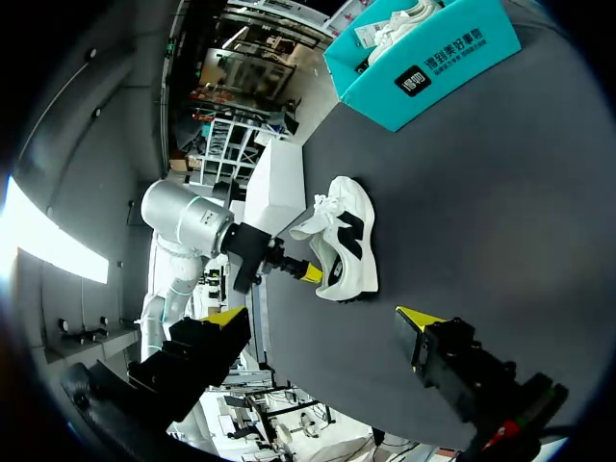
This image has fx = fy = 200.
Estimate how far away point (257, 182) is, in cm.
80.9
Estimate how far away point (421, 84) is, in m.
0.255
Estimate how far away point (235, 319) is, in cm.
8.7
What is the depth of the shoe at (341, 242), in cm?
44.4
